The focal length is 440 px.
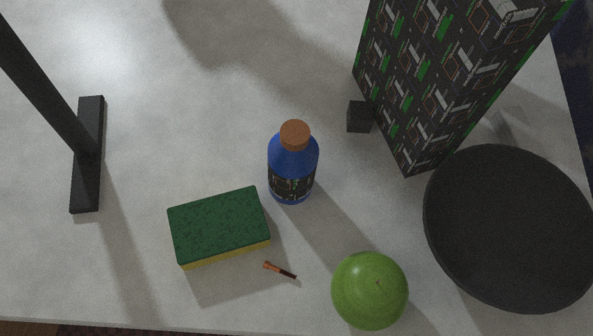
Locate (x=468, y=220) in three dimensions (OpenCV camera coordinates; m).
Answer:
(0.207, 0.064, 0.528)

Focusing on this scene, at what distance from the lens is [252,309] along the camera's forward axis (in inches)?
18.70

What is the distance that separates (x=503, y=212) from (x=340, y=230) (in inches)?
7.90

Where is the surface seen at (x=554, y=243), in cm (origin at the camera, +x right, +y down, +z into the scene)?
(29.5, 8.6, 50.3)

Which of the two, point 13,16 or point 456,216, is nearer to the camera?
point 456,216

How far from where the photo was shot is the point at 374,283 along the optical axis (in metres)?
0.420

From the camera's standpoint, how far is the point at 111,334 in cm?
130.1

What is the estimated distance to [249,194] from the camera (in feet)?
1.637

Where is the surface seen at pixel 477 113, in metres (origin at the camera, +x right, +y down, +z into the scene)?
(0.185, -0.055, 0.446)

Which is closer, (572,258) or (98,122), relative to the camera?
(572,258)

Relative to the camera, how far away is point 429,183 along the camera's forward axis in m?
0.482

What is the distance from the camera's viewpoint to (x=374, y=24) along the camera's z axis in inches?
20.11

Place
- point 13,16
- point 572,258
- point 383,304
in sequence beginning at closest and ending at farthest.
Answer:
1. point 383,304
2. point 572,258
3. point 13,16

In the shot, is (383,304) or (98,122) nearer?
(383,304)

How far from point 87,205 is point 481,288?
0.452 m

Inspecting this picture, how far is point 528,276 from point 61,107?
53.5 centimetres

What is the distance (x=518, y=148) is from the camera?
50.7cm

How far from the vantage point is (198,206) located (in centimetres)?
48.9

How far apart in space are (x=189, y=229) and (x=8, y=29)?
24.6 cm

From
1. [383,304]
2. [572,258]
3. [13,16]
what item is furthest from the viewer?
[13,16]

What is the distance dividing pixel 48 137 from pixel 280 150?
31.8 cm

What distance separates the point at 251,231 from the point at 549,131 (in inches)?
16.77

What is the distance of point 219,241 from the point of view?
1.553 ft
